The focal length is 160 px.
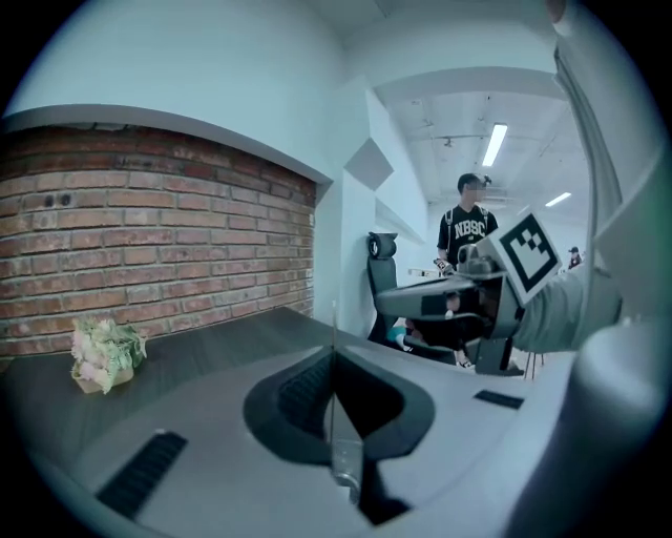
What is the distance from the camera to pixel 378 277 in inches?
33.38

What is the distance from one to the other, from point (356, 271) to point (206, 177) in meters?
0.826

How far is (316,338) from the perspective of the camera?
48.5 cm

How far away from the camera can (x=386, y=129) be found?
0.799 m

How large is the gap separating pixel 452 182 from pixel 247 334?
16.877 feet

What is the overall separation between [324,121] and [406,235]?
2620 mm

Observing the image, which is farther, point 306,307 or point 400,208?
point 400,208

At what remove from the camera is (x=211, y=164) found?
420mm

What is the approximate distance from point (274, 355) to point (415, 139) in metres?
3.412

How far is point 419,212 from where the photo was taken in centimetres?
300.0

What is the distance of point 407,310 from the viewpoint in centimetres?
14.5

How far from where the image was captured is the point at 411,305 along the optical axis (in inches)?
5.64

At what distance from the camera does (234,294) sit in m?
0.554

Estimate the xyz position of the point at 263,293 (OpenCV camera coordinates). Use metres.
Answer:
(-0.313, 0.112, 0.655)

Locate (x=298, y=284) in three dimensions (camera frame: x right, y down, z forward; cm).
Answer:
(-18.9, 8.5, 82.0)

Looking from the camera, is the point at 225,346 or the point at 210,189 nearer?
the point at 225,346

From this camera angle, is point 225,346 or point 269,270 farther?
point 269,270

